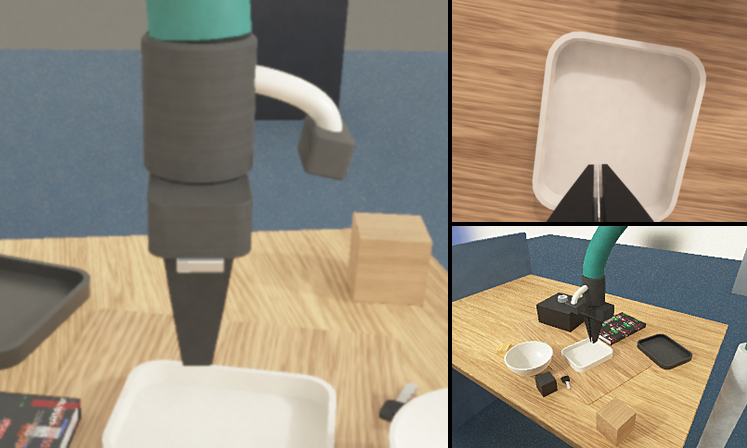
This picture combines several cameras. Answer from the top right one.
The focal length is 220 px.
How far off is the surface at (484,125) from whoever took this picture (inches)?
7 in.
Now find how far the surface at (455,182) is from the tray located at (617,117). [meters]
0.15 m.
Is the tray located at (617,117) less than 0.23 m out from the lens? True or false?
True.
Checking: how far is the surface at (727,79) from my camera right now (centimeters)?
17 cm.
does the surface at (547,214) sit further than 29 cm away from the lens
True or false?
False.
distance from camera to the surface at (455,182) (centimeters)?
19 cm.
